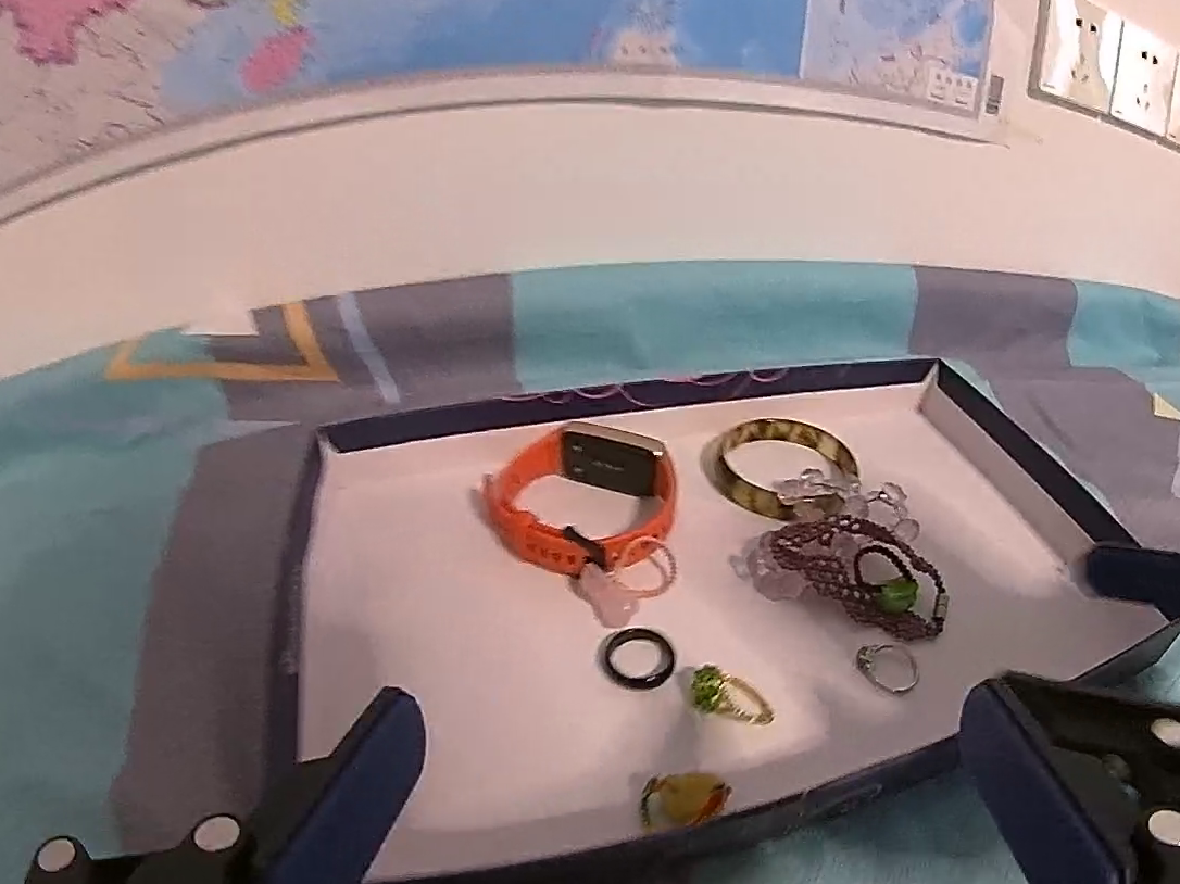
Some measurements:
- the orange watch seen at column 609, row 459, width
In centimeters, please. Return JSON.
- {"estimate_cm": 6.9}
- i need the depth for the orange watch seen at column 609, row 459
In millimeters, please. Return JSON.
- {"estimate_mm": 257}
